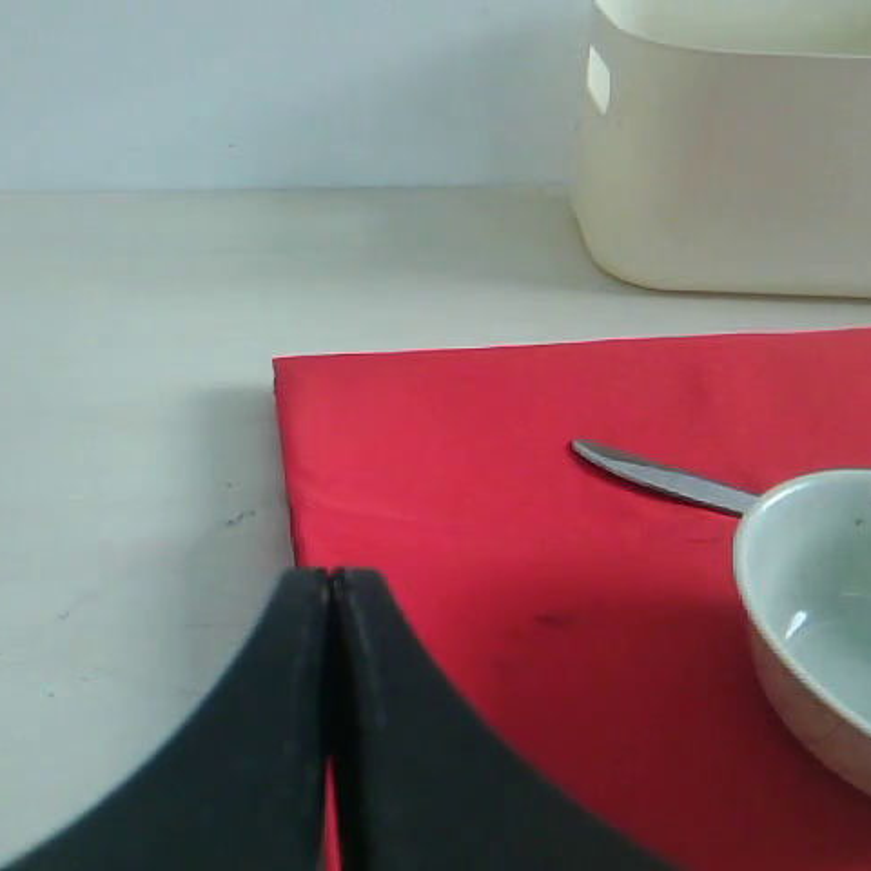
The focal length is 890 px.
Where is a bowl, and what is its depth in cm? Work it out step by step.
Pixel: (824, 543)
Edge pixels: (822, 472), (822, 761)
Size in the image = 761 − 472 = 289 px
Physical size ≈ 9.0 cm
Depth = focal length × physical size ÷ size in the image = 890 × 9.0 ÷ 289 = 27.7 cm
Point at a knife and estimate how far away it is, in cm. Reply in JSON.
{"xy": [683, 485], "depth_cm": 36.2}
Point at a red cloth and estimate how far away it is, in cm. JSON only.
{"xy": [567, 594], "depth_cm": 32.4}
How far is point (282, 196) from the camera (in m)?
0.65
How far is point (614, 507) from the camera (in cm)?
35.7
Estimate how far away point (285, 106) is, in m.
0.63
